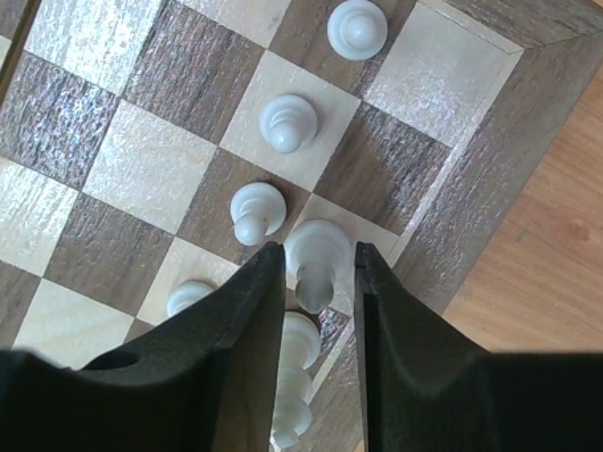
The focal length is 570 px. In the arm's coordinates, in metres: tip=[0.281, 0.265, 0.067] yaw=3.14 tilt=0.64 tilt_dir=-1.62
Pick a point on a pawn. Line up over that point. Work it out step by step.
Pawn: at (256, 210)
Going straight down, the gripper lands at: (319, 235)
Offset right in the picture ≈ -0.018 m
Offset up in the picture ≈ 0.009 m
Picture right, in the arm's axes = (cos(yaw), sin(yaw)) = (cos(3.14), sin(3.14)) = (-1.000, 0.002)
Picture up, in the arm's axes = (-sin(yaw), cos(yaw)) = (-0.002, -1.000)
Move = offset right * picture right + offset up * picture up = -0.018 * (-1.000, 0.002) + 0.009 * (-0.002, -1.000) = (0.018, -0.009) m
New position = tip + move = (0.281, 0.265) + (0.018, -0.009) = (0.299, 0.256) m
Length of the move = sqrt(0.018^2 + (-0.009)^2) = 0.02012 m
Already lined up (within 0.02 m)? 0.02012 >= 0.02, so no
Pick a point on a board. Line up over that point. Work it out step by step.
Board: at (508, 7)
Going straight down, the gripper lands at: (319, 235)
Offset right in the picture ≈ 0.051 m
Offset up in the picture ≈ 0.064 m
Picture right, in the arm's axes = (cos(yaw), sin(yaw)) = (cos(3.14), sin(3.14)) = (-1.000, 0.002)
Picture up, in the arm's axes = (-sin(yaw), cos(yaw)) = (-0.002, -1.000)
Move = offset right * picture right + offset up * picture up = 0.051 * (-1.000, 0.002) + 0.064 * (-0.002, -1.000) = (-0.051, -0.064) m
New position = tip + move = (0.281, 0.265) + (-0.051, -0.064) = (0.230, 0.201) m
Length of the move = sqrt((-0.051)^2 + (-0.064)^2) = 0.082 m
Already lined up (within 0.02 m)? 0.082 >= 0.02, so no
